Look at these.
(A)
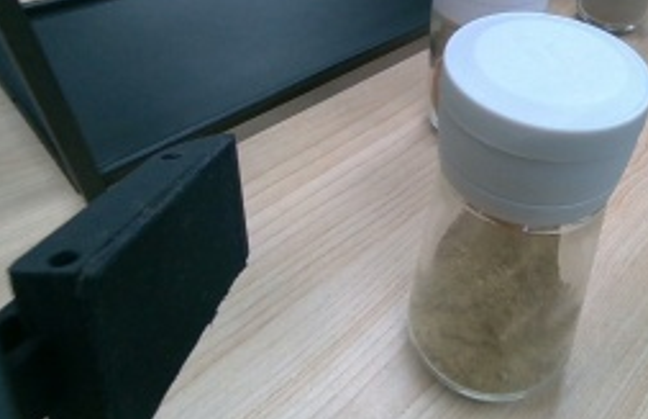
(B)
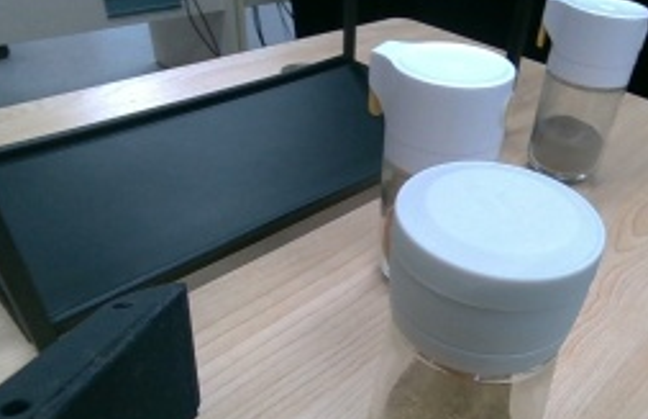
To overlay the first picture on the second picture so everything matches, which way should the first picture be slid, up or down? down
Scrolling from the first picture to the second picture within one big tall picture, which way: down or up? up
